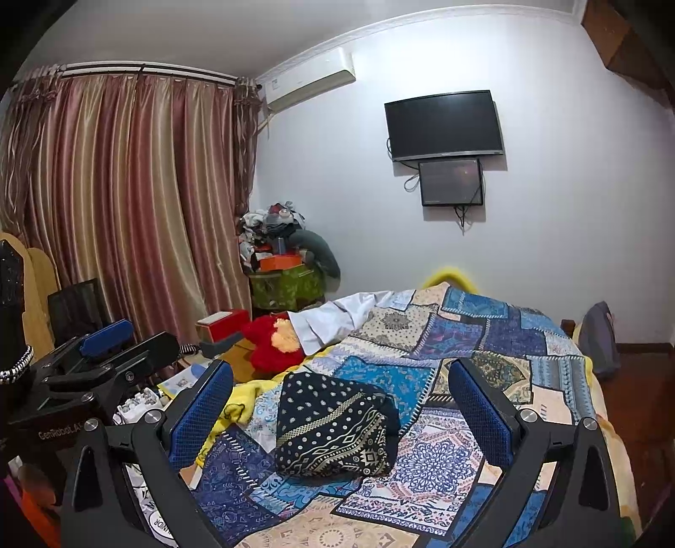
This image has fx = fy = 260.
depth from camera for the patchwork bedspread seen at (426, 459)
Reply in plain English.
=> From the viewpoint of this photo, the patchwork bedspread seen at (426, 459) is 352 millimeters away.
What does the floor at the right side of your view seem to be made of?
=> Dark reddish-brown wood
In this picture, how far from the camera is point (511, 309)? Reply in plain English.
=> The z-distance from the camera to point (511, 309) is 806 millimeters.
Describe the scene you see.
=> This is a cluttered bedroom with a bed in the middle, and a folded dark patterned cloth lies on top of it. Striped curtains hang on the left, and piles of belongings sit in the corner beside them. A screen and an air conditioner are mounted on the pale walls.
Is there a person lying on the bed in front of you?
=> No, nobody is lying on the bed.
